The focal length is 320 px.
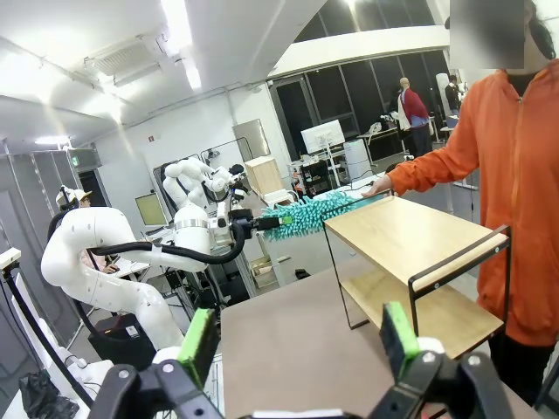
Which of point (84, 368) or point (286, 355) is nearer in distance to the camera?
point (286, 355)

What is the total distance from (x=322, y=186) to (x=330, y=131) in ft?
3.162

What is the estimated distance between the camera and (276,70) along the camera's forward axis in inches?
220.86

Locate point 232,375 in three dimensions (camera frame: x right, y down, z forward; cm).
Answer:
(-12.9, 44.9, 81.5)

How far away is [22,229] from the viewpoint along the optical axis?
2788 mm

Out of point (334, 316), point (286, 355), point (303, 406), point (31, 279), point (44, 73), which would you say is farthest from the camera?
point (31, 279)

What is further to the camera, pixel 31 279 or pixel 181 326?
pixel 31 279

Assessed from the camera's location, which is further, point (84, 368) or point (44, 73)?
point (44, 73)

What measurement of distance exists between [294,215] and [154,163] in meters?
5.676

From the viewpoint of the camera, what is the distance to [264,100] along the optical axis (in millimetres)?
6101

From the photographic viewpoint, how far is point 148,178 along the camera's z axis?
587.3cm

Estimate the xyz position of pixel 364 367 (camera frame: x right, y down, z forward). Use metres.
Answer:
(0.212, 0.370, 0.698)

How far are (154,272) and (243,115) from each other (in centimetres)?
440.9

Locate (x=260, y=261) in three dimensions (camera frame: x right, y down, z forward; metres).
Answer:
(-0.194, 0.485, 3.463)

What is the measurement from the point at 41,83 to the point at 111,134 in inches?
137.69

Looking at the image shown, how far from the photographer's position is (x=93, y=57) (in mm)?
2358

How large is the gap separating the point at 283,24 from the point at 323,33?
2.620 meters

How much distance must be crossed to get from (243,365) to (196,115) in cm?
579.9

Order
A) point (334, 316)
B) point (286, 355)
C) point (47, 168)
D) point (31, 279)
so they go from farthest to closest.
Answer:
point (47, 168) → point (31, 279) → point (334, 316) → point (286, 355)

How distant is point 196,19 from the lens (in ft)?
8.213

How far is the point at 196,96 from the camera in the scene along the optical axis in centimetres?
577.1

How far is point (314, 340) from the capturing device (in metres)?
0.864

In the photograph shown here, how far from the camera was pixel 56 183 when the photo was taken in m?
3.804
